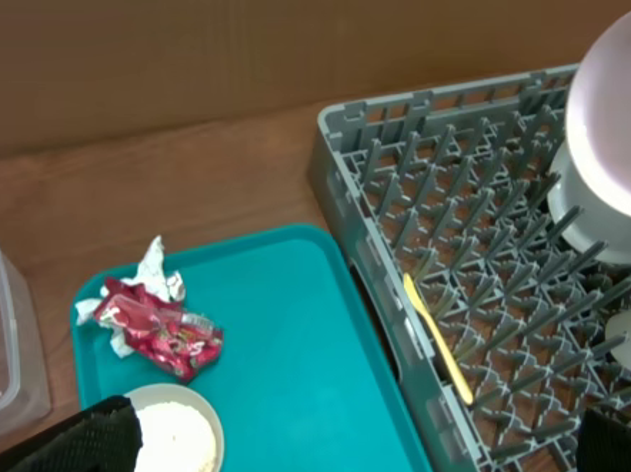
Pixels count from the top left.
Q: Does moving the red wrapper to the image centre require decreasing its x-coordinate?
A: no
Q: To keep clear of the red wrapper, which way should the gripper head, right or left, from the camera's view?
A: right
